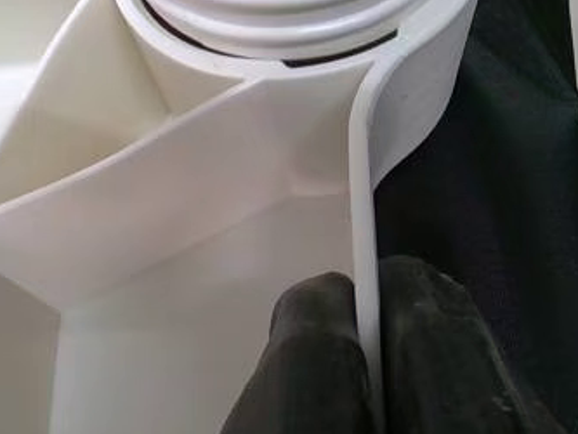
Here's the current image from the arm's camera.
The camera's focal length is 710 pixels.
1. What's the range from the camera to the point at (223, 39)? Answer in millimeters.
109
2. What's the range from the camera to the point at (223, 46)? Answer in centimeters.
11.0
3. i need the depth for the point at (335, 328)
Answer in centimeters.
7.3
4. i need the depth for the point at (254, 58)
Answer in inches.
4.4
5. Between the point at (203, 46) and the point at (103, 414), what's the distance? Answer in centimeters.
7.3
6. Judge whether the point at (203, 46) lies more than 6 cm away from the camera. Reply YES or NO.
YES.
